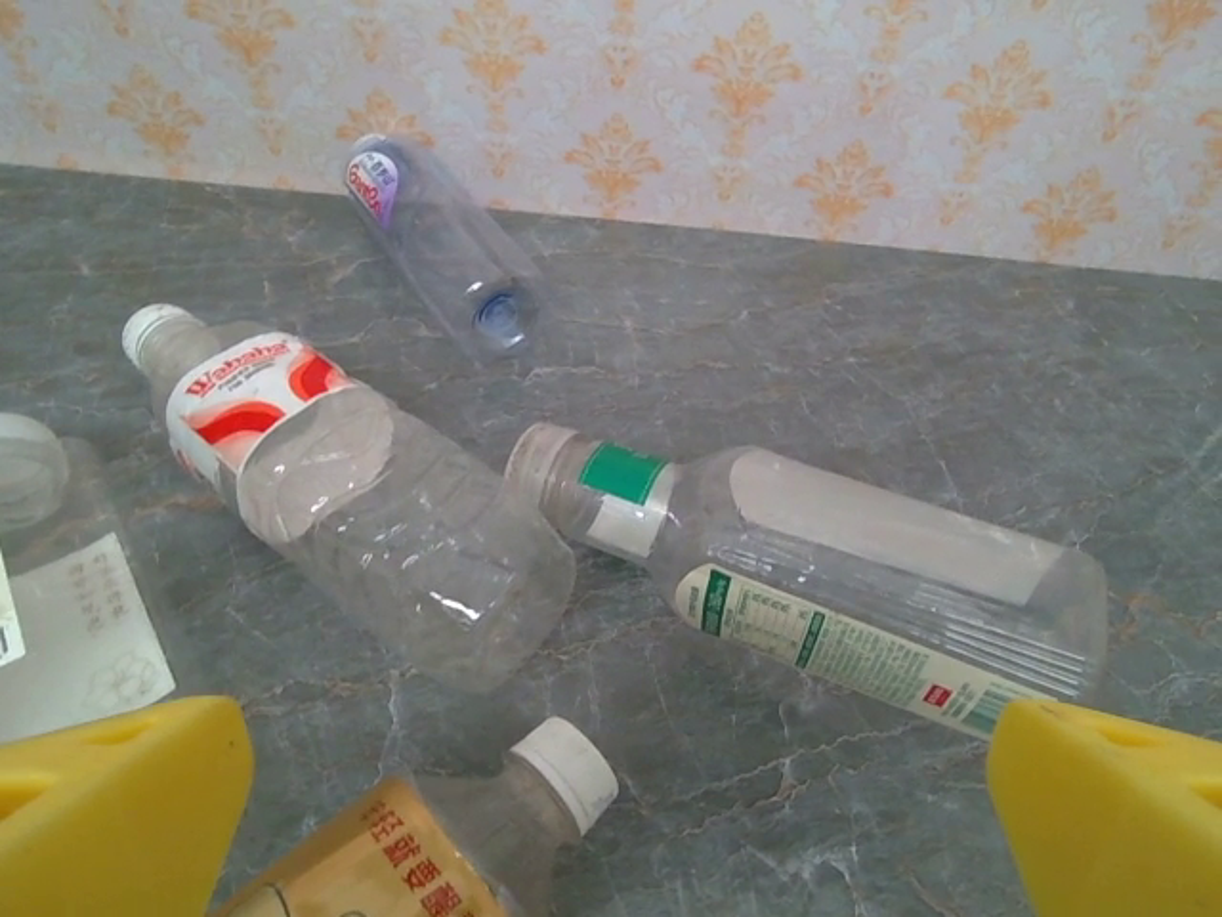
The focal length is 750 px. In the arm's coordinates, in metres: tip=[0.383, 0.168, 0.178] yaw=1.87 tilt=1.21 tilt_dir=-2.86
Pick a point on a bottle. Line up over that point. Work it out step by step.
Bottle: at (940, 612)
Spot straight below the gripper: below the picture
Error right in the picture ≈ 0.102 m
Error up in the picture ≈ 0.082 m
Picture right, in the arm's axes = (cos(yaw), sin(yaw)) = (cos(1.87), sin(1.87)) = (-0.295, 0.956)
Picture up, in the arm's axes = (-sin(yaw), cos(yaw)) = (-0.956, -0.295)
Move = error right × picture right + error up × picture up = 0.102 × (-0.295, 0.956) + 0.082 × (-0.956, -0.295) = (-0.108, 0.073) m
Target = tip + move = (0.383, 0.168) + (-0.108, 0.073) = (0.275, 0.241) m
Distance to move = √((-0.108)² + 0.073²) = 0.130 m
Lined up before moving (within 0.02 m)? 0.130 ≥ 0.02, so no
